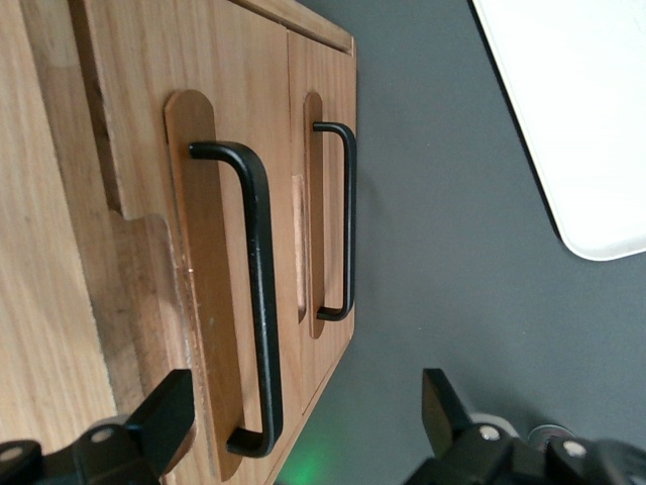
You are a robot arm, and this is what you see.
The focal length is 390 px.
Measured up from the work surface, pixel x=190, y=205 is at 0.289 m.
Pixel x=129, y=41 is 0.305 m above the work surface.
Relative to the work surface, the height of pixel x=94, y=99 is 0.323 m.
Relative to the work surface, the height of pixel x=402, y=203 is 0.000 m.
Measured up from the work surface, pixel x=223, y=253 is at 0.268 m.
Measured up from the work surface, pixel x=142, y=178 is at 0.310 m.
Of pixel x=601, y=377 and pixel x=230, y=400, pixel x=601, y=377 is lower.
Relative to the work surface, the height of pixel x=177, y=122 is 0.290 m.
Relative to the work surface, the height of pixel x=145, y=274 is 0.314 m.
